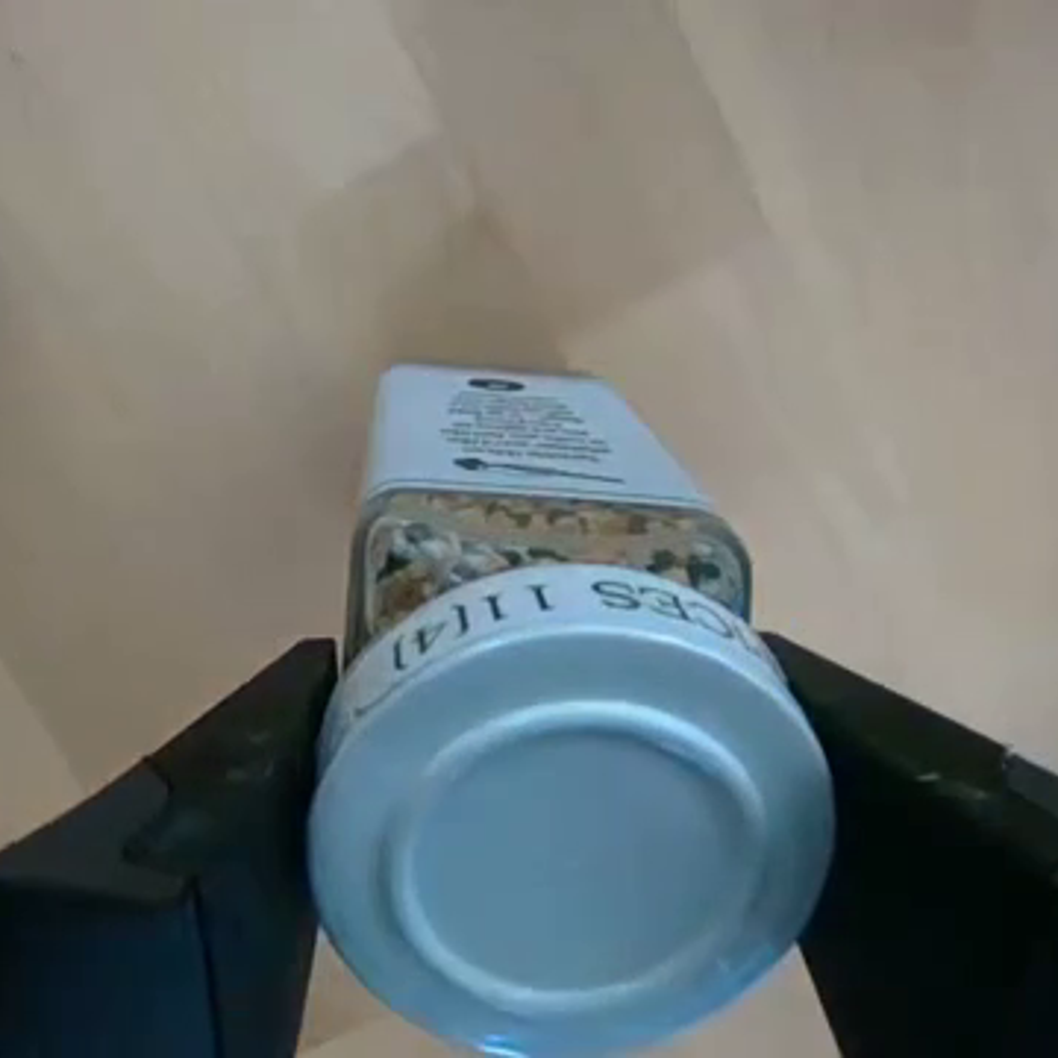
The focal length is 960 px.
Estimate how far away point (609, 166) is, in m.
0.188
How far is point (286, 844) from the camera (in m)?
0.082
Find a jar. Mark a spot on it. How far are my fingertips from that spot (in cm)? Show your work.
Where the fingertips would meet: pixel (530, 691), depth ≈ 10.9 cm
Jar: pixel (571, 821), depth ≈ 7.9 cm
Ahead = object depth − fingertip depth = 7.9 − 10.9 = -3.0 cm
Right of the fingertips ≈ 0.1 cm
Down from the fingertips ≈ 0.6 cm
Total distance = √(ahead² + right² + down²) = √((-3.0)² + 0.1² + 0.6²) = 3.1 cm
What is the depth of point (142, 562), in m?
0.211
